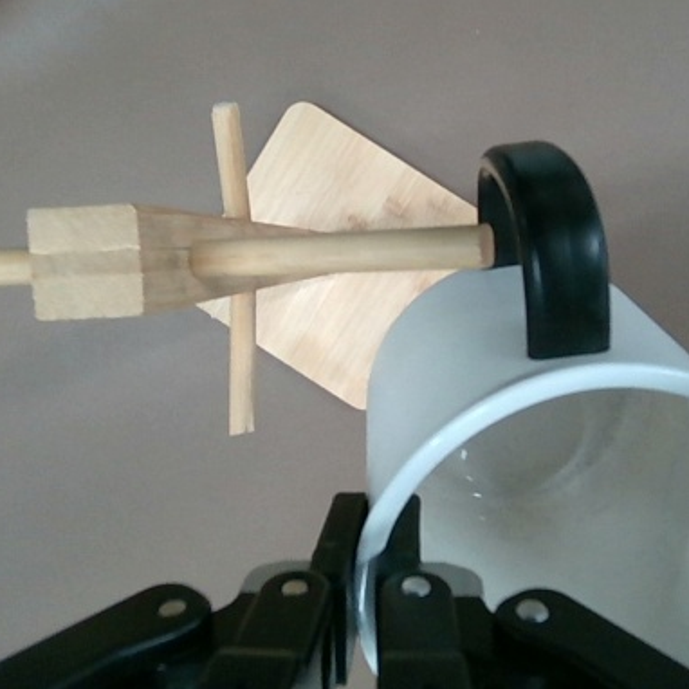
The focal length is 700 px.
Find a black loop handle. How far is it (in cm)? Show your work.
Pixel: (538, 204)
Opposite edges: (515, 145), (584, 352)
Size in the image = sqrt((584 - 515)^2 + (352 - 145)^2) = 218 px
Physical size ≈ 4.4 cm
Depth = focal length * physical size / size in the image = 700 * 4.4 / 218 = 14.1 cm
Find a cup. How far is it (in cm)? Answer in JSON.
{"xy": [617, 480], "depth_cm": 21.2}
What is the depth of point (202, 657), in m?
0.109
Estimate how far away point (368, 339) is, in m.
0.483
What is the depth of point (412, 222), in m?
0.478
